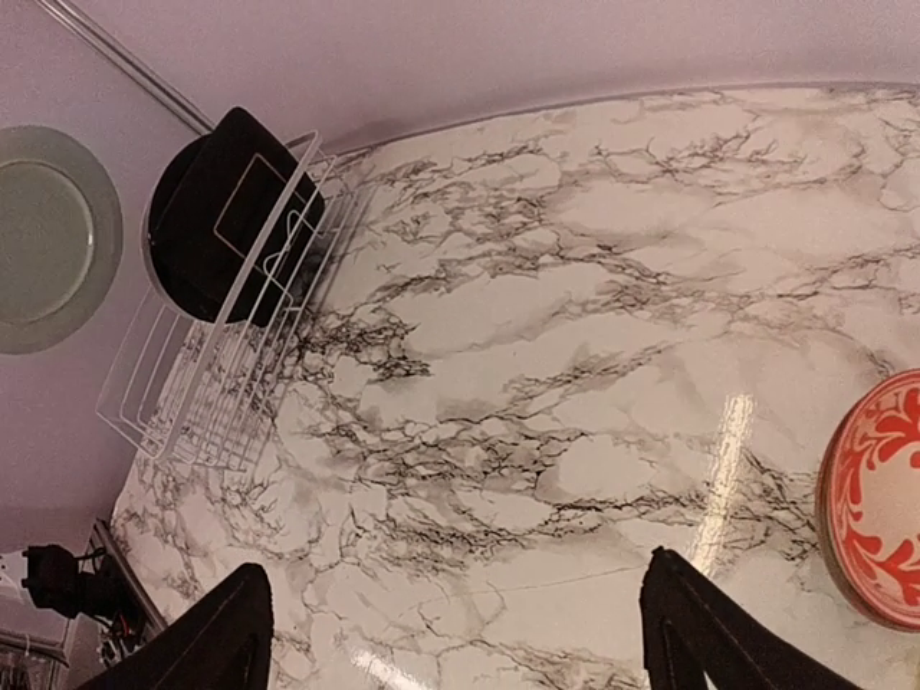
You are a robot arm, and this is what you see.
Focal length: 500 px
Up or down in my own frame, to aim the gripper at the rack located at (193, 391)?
down
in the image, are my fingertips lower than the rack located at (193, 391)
yes
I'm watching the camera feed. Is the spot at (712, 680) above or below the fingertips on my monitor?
below
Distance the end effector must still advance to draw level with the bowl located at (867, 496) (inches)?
2.4 in
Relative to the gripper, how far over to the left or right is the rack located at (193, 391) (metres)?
0.243 m left
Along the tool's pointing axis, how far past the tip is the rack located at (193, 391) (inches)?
12.1 in
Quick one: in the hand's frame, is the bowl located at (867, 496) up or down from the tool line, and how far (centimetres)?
5.7 cm down
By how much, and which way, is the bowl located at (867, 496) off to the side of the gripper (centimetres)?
20.6 cm right
